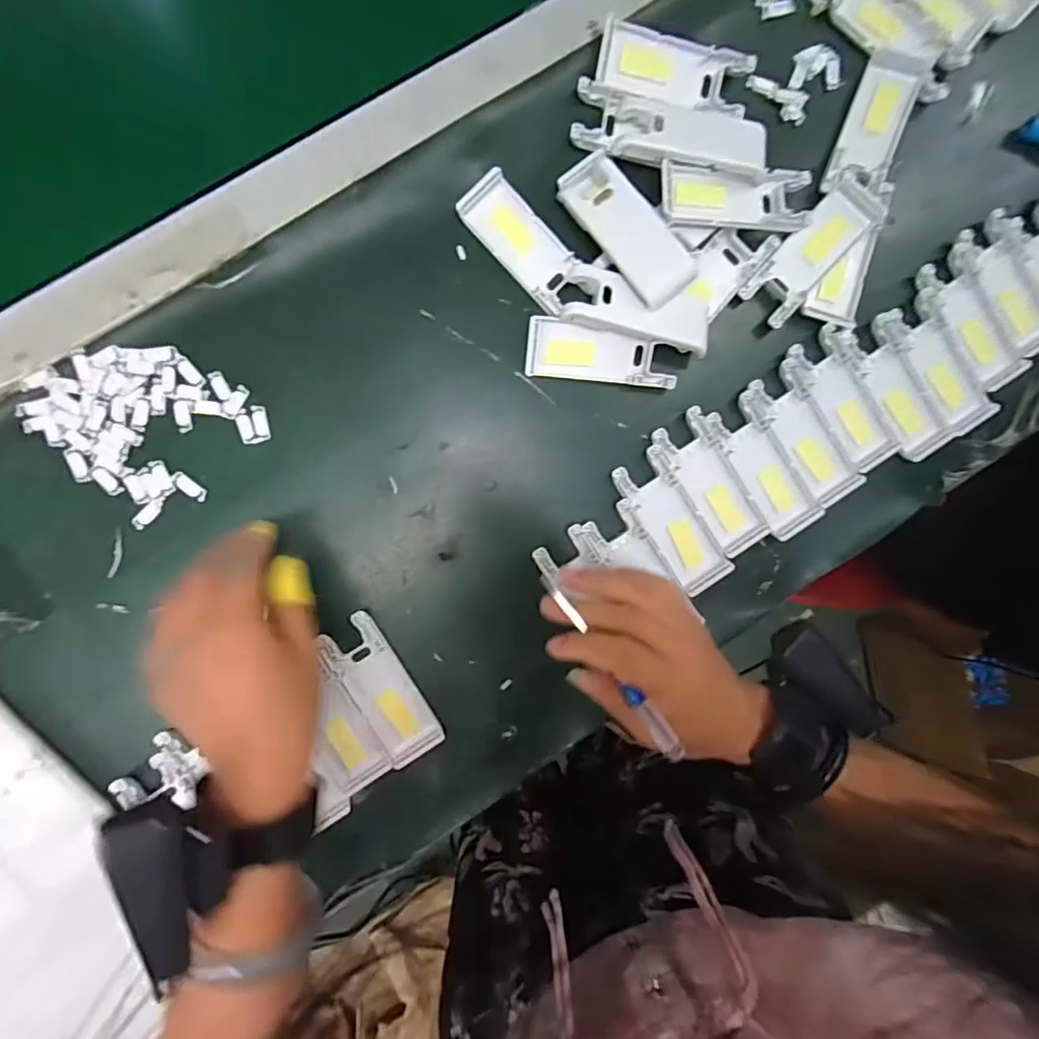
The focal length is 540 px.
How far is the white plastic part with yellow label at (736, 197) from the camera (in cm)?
37.2
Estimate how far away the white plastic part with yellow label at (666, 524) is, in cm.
38.2
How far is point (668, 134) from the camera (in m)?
0.356
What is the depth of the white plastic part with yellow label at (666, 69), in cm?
36.5
